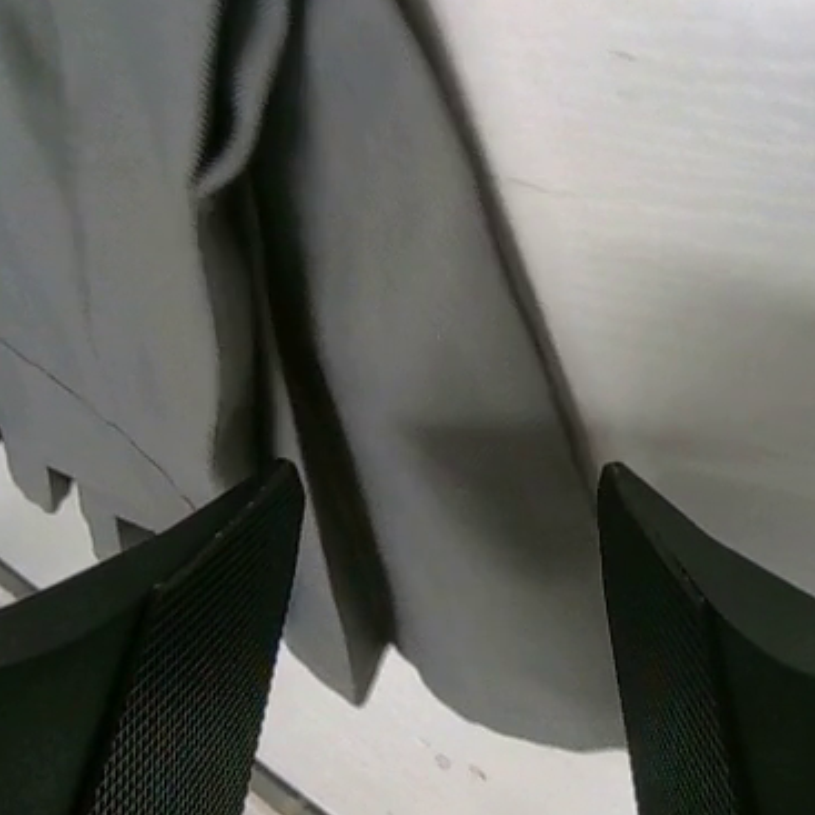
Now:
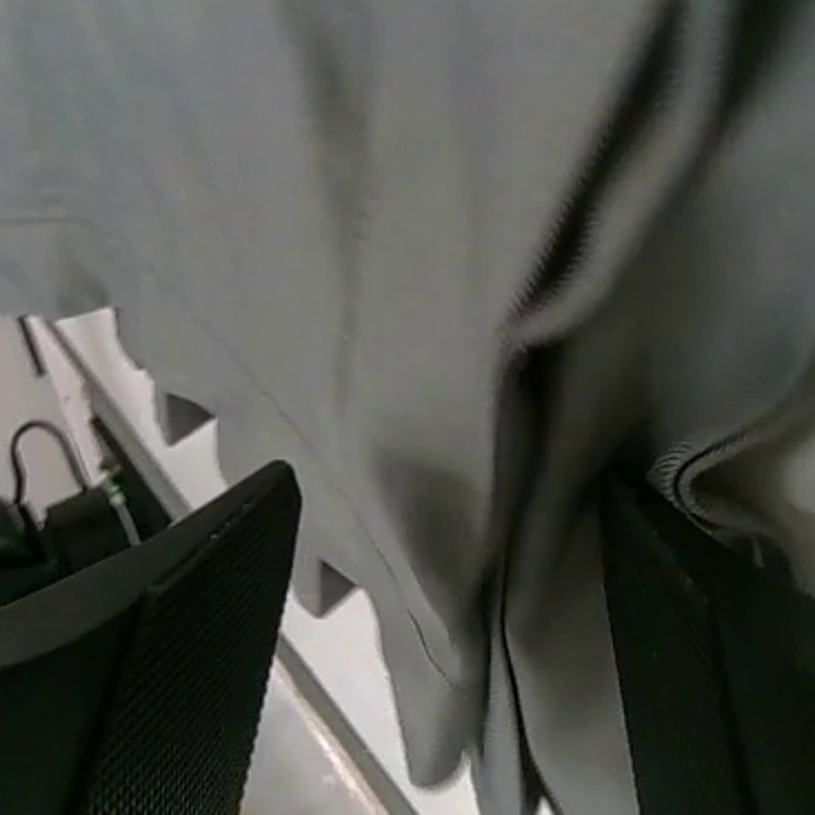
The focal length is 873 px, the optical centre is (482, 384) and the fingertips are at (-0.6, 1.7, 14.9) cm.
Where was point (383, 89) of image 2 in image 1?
[63, 41]
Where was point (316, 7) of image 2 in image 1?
out of view
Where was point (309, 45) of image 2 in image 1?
out of view
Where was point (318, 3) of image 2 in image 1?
out of view
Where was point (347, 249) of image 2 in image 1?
[66, 182]
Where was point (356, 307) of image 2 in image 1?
[83, 229]
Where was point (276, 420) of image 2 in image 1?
[47, 386]
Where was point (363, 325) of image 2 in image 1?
[92, 242]
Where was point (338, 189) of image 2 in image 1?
[47, 133]
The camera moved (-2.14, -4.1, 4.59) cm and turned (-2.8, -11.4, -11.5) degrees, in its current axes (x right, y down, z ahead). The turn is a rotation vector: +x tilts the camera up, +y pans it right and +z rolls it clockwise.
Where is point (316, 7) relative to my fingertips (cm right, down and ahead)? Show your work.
Same point in image 1: out of view, so can't triangulate
Estimated depth ≈ 14.2 cm
Right of the camera = (x − centre x) × depth / focal length = (316 − 482) × 14.2 / 873 = -2.7 cm
Down from the camera = (y − centre y) × depth / focal length = (7 − 384) × 14.2 / 873 = -6.1 cm
Offset = (right, down, depth) − fingertips = (-2.7, -6.1, 14.2) − (-0.6, 1.7, 14.9) = (-2.1, -7.8, -0.7) cm
Would the fingertips close on that exact spot? no
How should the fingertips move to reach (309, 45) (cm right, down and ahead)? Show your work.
Same point in image 1: out of view, so can't triangulate
Estimated depth ≈ 14.7 cm
Right of the camera = (x − centre x) × depth / focal length = (309 − 482) × 14.7 / 873 = -2.9 cm
Down from the camera = (y − centre y) × depth / focal length = (45 − 384) × 14.7 / 873 = -5.7 cm
Offset = (right, down, depth) − fingertips = (-2.9, -5.7, 14.7) − (-0.6, 1.7, 14.9) = (-2.3, -7.4, -0.2) cm
Would the fingertips close on that exact spot? no
